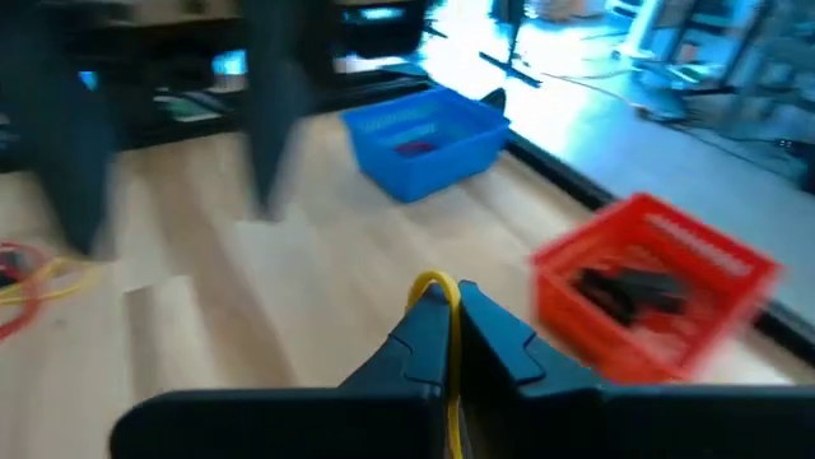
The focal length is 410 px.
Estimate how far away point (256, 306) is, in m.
0.302
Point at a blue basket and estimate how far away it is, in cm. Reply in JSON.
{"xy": [428, 135], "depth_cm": 50.6}
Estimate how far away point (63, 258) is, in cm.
32.5
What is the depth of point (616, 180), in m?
2.082
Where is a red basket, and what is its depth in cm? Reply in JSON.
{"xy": [641, 235], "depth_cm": 35.5}
